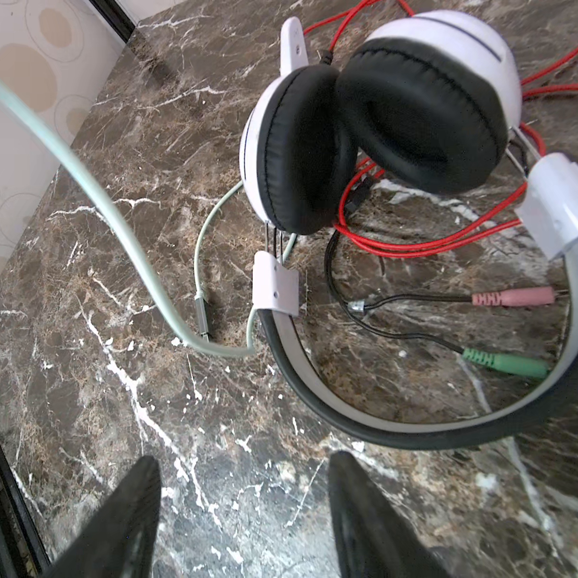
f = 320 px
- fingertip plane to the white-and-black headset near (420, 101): 10.7 centimetres
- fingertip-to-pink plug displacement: right by 15.2 centimetres; up by 0.6 centimetres; forward by 8.5 centimetres
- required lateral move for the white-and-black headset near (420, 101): right
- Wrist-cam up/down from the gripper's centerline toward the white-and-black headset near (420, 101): up
